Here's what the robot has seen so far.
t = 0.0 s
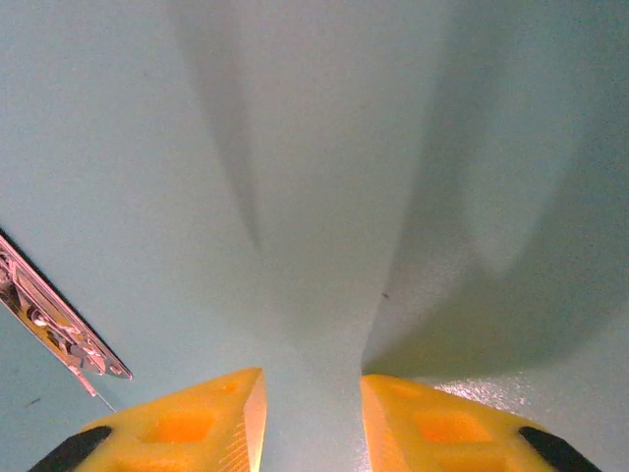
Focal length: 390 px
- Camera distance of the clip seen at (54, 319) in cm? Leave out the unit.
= 16.1
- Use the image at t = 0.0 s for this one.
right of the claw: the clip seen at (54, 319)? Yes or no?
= No.
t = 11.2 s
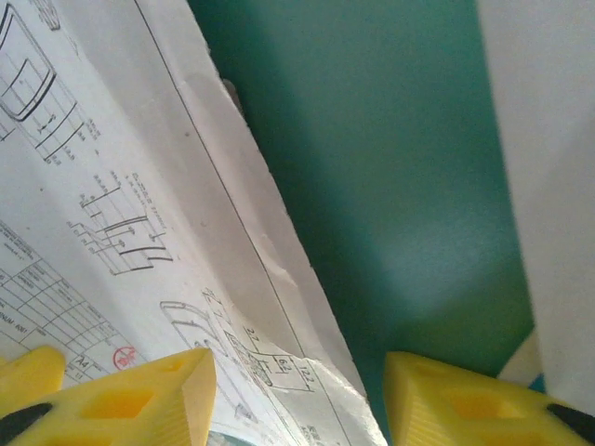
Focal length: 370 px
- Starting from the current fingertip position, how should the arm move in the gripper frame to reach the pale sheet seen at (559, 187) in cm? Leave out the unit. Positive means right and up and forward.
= (3.7, 5.5, -2.0)
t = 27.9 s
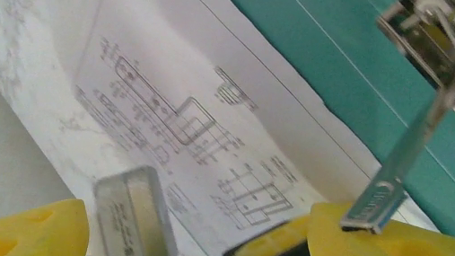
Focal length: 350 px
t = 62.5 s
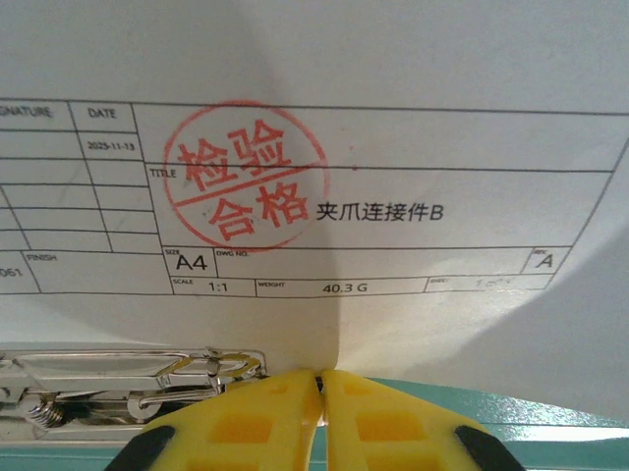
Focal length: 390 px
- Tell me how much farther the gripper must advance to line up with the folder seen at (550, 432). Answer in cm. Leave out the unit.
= 0.9
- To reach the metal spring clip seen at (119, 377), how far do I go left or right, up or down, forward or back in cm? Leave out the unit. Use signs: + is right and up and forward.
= (-4.5, 0.6, -0.3)
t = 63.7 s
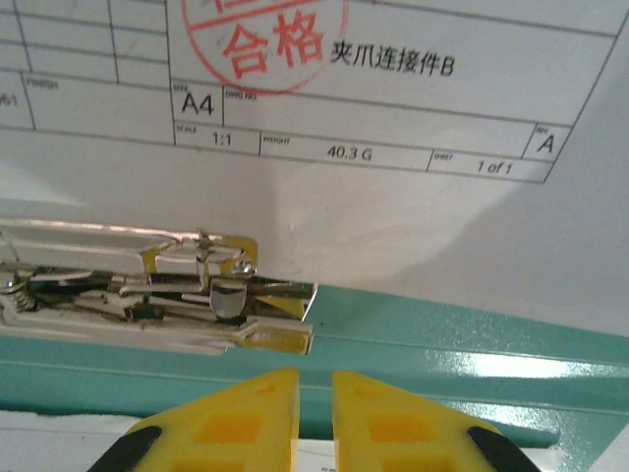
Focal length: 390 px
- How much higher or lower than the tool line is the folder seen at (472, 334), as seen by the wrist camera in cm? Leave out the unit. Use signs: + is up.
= 0.9
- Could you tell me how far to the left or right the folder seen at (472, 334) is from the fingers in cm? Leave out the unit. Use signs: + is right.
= 3.9
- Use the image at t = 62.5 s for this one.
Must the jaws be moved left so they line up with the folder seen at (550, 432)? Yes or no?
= No.
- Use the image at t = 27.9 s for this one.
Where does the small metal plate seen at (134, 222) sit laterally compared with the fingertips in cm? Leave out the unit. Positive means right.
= -2.6
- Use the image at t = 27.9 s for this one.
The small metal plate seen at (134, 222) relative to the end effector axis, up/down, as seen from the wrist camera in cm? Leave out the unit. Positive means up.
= -3.8
